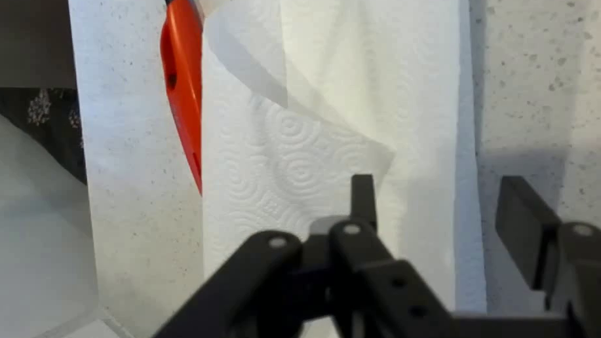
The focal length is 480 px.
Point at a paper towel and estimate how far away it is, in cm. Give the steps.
Position in the image: (337, 80)
Edge pixels: (203, 127), (471, 112)
Apparent size = √((471 − 203)² + (127 − 112)²) = 268 px
Physical size ≈ 13.5 cm
Depth = focal length × physical size ÷ apparent size = 480 × 13.5 ÷ 268 = 24.2 cm
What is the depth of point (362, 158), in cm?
23.6
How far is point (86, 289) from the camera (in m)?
0.633
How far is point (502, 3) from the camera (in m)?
0.212
